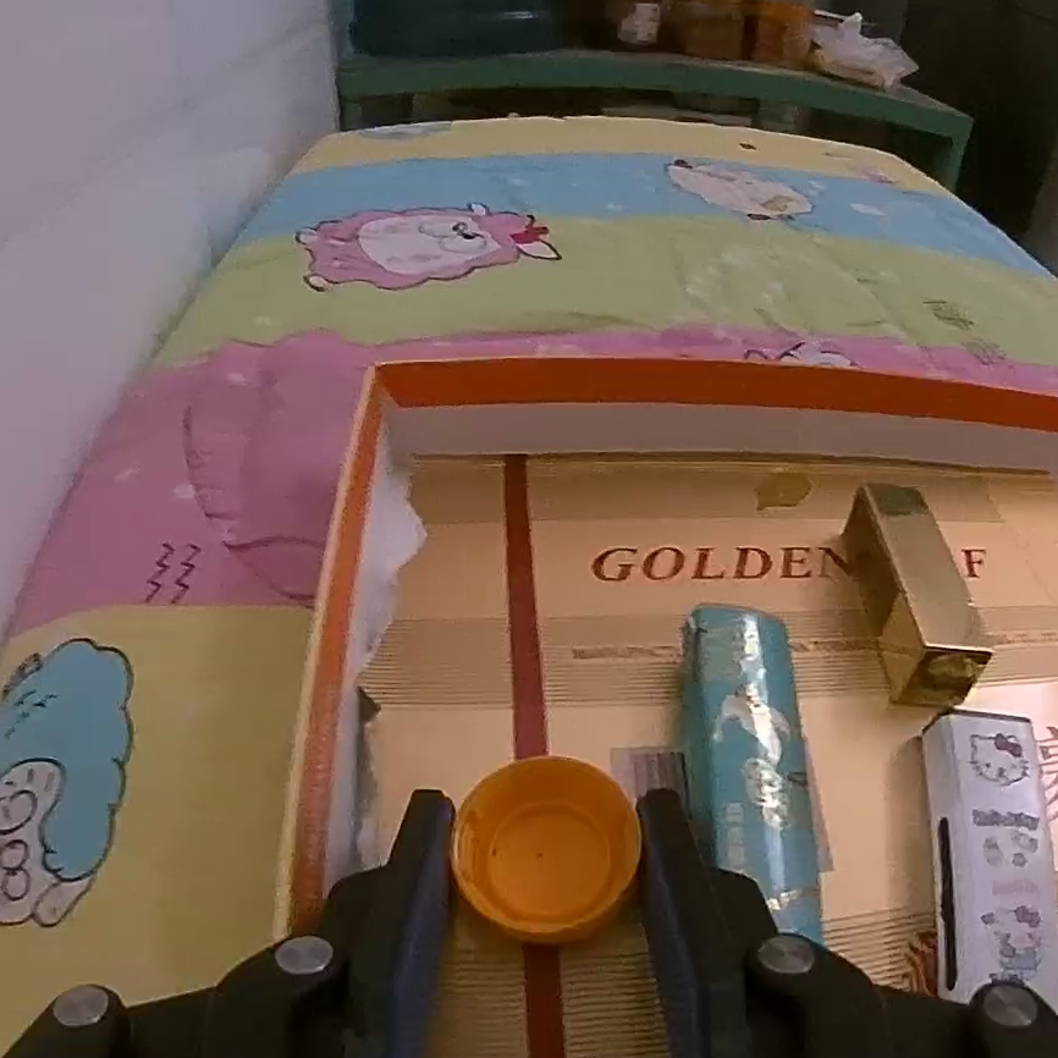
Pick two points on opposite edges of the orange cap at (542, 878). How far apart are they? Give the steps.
Physical size ≈ 3.1 cm
Edges: (536, 945), (555, 755)
Size in pixels = √((555 − 536)² + (945 − 755)²) = 191 px
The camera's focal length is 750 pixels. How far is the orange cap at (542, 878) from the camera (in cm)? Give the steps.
Depth = focal length × physical size ÷ size in pixels = 750 × 3.1 ÷ 191 = 12.2 cm
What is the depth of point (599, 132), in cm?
46.1
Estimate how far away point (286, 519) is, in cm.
19.1
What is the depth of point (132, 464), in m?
0.208
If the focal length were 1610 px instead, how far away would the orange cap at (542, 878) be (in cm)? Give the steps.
Depth = focal length × physical size ÷ size in pixels = 1610 × 3.1 ÷ 191 = 26.1 cm
